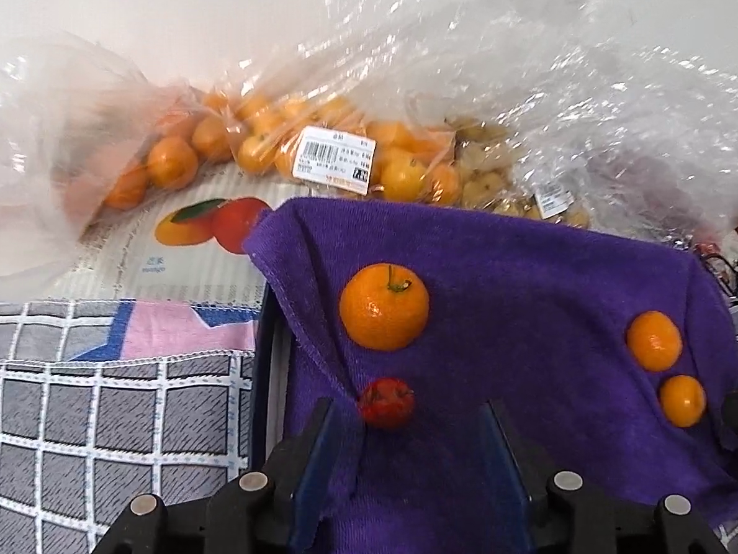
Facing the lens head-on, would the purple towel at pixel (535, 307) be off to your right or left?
left
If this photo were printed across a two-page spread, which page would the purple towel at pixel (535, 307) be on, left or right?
right
